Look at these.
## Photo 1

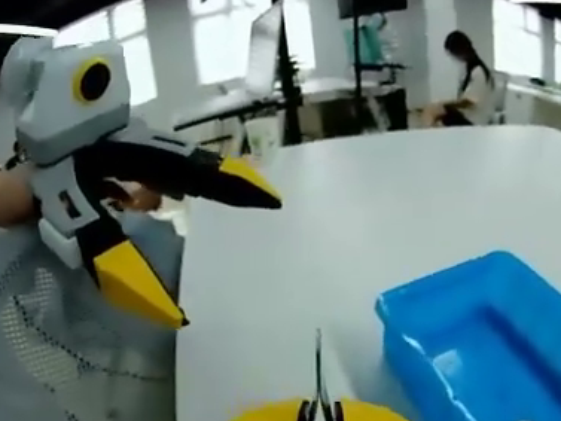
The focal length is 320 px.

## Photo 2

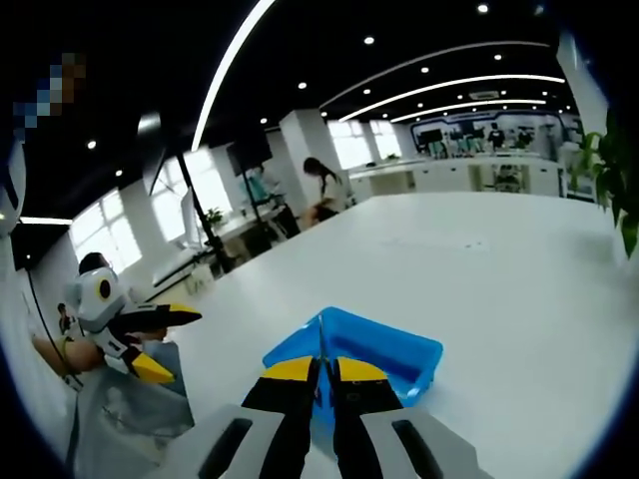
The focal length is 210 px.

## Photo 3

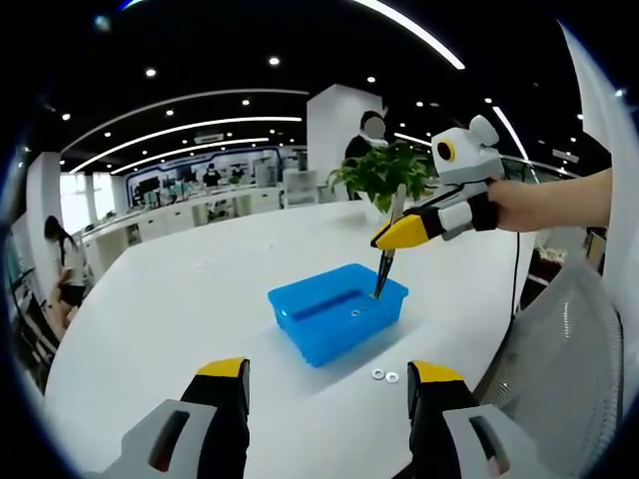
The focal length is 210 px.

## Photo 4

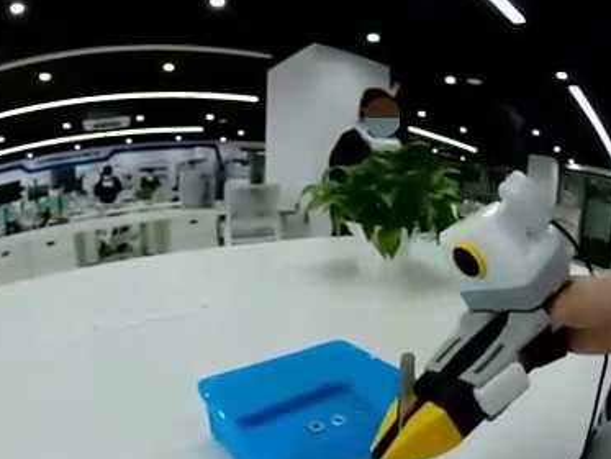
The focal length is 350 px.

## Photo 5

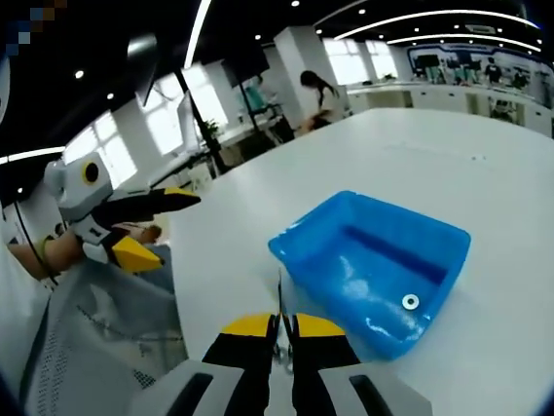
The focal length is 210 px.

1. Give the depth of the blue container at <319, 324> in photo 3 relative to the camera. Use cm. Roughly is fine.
30
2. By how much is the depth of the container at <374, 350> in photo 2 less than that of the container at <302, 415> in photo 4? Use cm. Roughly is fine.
6
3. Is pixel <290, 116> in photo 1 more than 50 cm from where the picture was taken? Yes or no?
Yes
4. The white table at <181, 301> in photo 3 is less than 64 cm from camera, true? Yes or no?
Yes
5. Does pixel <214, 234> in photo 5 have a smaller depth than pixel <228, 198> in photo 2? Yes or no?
Yes
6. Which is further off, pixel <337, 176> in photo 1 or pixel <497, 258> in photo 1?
pixel <337, 176> in photo 1
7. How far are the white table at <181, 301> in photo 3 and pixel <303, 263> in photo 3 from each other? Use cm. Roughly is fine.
29
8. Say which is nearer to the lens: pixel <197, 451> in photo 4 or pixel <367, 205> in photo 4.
pixel <197, 451> in photo 4
